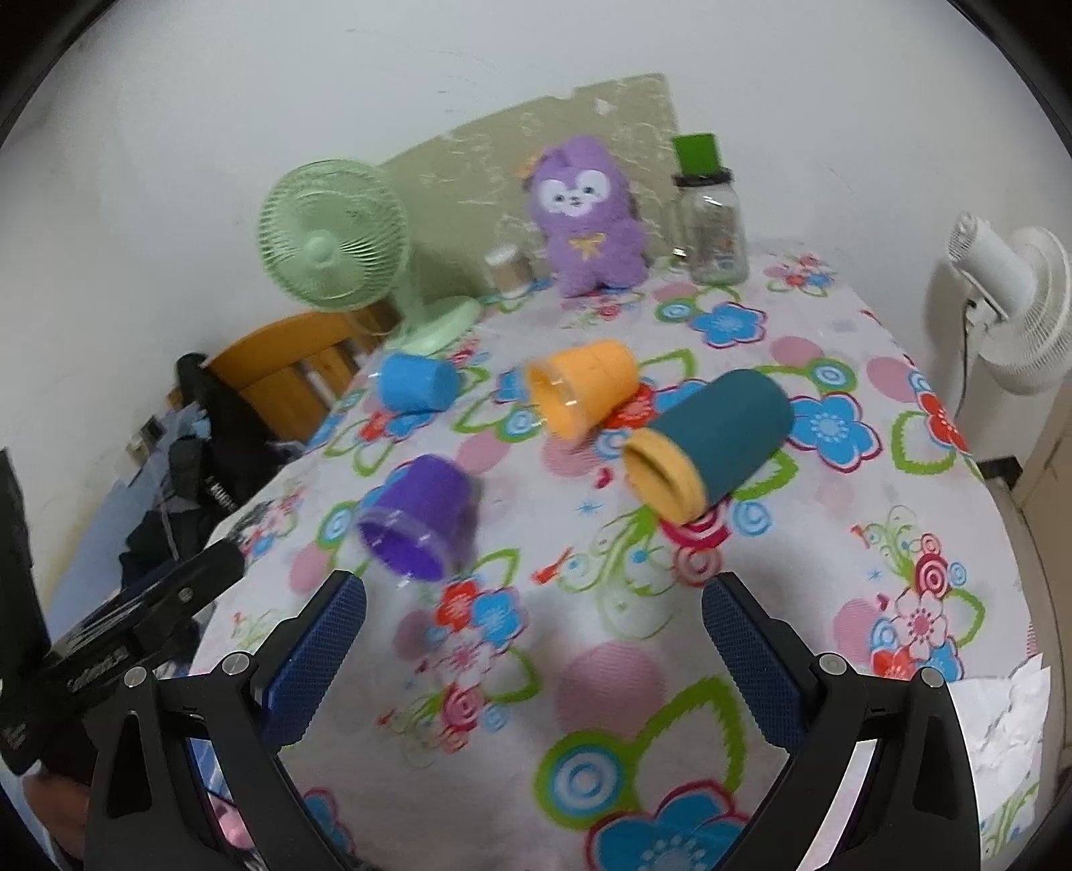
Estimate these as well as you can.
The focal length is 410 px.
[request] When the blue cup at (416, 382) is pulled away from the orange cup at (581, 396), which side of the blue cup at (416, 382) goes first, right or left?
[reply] Left
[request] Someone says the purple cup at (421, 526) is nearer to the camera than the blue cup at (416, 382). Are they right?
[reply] Yes
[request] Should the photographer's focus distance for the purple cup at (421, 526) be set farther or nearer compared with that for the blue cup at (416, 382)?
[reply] Nearer
